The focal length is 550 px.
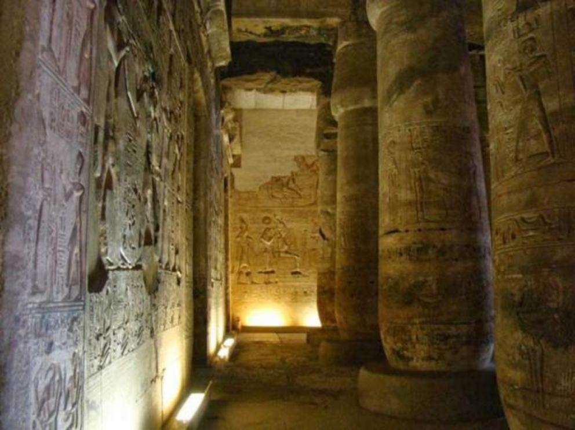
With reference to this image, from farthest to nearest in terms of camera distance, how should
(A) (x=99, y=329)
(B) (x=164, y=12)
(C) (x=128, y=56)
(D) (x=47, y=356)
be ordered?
(B) (x=164, y=12), (C) (x=128, y=56), (A) (x=99, y=329), (D) (x=47, y=356)

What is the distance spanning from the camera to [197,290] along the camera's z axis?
717 centimetres

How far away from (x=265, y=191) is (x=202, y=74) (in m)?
8.42

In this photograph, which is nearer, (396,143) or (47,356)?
(47,356)

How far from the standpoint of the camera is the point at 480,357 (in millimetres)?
4895

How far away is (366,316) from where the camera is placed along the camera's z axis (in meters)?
7.96

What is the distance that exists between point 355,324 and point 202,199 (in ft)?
9.35

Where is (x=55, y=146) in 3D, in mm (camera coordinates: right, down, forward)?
(-844, -249, 2020)

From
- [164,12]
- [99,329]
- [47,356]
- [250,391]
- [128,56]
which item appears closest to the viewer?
[47,356]

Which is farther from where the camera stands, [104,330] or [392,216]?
[392,216]

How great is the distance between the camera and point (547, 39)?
2533mm

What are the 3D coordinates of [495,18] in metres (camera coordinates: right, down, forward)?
(1.08, -1.02, 2.86)

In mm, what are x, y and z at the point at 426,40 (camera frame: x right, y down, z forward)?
(1298, -1624, 5156)

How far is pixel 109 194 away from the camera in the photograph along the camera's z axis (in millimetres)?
2842

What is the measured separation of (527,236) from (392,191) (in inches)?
106

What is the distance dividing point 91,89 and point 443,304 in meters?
3.50

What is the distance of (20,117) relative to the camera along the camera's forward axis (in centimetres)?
175

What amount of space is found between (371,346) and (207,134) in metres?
3.79

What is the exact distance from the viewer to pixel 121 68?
3.08 m

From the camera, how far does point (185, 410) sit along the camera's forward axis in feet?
15.1

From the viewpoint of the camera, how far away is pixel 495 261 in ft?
9.34

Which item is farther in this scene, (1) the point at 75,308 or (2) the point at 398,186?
(2) the point at 398,186

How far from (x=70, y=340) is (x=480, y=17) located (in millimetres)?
8804
